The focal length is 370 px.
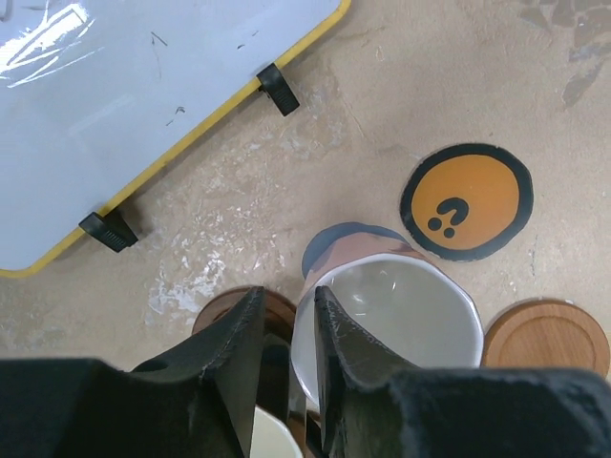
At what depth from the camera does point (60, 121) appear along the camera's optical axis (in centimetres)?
21.1

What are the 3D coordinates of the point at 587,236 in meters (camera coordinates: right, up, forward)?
(0.198, -0.003, 0.262)

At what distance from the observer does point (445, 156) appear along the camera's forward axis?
0.258m

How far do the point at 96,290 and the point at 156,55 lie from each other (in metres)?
0.181

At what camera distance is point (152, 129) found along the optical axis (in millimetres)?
227

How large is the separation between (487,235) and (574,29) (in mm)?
147

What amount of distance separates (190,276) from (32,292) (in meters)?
0.127

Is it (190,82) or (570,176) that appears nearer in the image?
(190,82)

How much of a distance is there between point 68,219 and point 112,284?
2.55 inches

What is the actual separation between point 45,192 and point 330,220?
18.4cm

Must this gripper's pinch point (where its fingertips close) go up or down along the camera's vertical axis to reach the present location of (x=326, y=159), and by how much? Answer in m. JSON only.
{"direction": "up", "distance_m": 0.076}

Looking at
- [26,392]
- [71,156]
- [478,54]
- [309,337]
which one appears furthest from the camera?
[478,54]

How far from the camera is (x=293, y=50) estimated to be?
227 millimetres

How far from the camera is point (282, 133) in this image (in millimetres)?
262

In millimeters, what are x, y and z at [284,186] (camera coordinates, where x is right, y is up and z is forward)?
(-19, 33, 267)

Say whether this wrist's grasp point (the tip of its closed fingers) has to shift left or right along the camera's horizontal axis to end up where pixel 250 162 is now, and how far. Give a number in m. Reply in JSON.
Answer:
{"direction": "left", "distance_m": 0.034}

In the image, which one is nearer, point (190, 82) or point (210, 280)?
point (190, 82)

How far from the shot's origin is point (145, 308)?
0.932 ft

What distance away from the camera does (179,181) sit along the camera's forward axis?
0.885ft

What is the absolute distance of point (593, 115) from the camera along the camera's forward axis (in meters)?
0.251

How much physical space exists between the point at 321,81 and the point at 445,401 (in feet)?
0.834

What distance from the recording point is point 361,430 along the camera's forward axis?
52mm

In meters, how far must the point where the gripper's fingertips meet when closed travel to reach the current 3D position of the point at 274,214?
0.129

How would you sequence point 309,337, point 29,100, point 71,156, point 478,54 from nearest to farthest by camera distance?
point 309,337 → point 29,100 → point 71,156 → point 478,54

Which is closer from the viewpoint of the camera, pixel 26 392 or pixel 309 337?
pixel 26 392

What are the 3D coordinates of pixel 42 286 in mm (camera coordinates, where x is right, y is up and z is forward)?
(-208, -42, 286)

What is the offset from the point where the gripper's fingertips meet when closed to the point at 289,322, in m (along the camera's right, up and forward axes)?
(-0.007, -0.042, 0.125)
